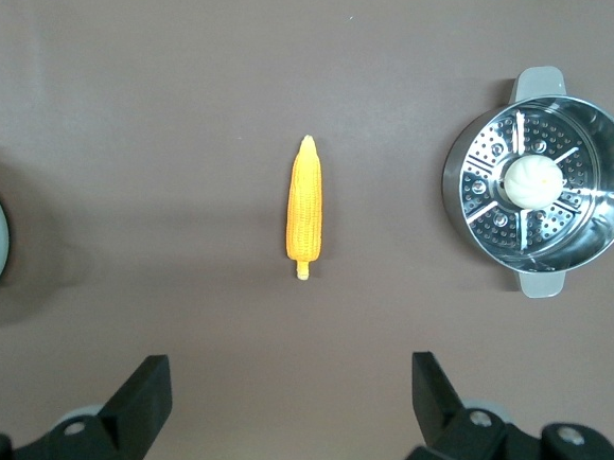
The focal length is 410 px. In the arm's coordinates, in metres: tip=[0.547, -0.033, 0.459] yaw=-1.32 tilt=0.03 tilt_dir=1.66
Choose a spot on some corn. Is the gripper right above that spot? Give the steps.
Corn: pixel (303, 214)
Where the gripper would land: (317, 220)
Error right in the image ≈ -0.019 m
Error up in the image ≈ 0.008 m
Image right, in the arm's axes = (cos(yaw), sin(yaw)) = (cos(-1.32), sin(-1.32)) = (0.248, -0.969)
Image up, in the arm's axes = (-sin(yaw), cos(yaw)) = (0.969, 0.248)
Move = error right × image right + error up × image up = -0.019 × (0.248, -0.969) + 0.008 × (0.969, 0.248) = (0.003, 0.020) m
Target = tip + move = (0.547, -0.033) + (0.003, 0.020) = (0.550, -0.013) m
Distance to move = √(0.003² + 0.020²) = 0.02022 m
Lined up (within 0.02 m)? 0.02022 ≥ 0.02, so no
